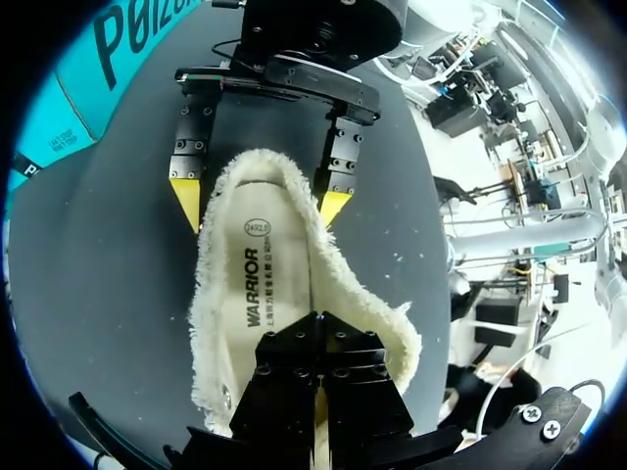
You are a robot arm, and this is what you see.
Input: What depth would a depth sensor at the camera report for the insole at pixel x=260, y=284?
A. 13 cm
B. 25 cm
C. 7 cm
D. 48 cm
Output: A
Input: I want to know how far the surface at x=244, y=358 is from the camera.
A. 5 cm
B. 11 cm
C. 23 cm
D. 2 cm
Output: B
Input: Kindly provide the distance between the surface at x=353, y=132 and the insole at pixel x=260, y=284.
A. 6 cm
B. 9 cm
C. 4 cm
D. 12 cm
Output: D
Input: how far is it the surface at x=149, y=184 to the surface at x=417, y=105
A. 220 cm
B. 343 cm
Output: A
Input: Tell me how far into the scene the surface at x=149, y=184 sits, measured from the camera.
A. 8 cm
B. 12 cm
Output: B
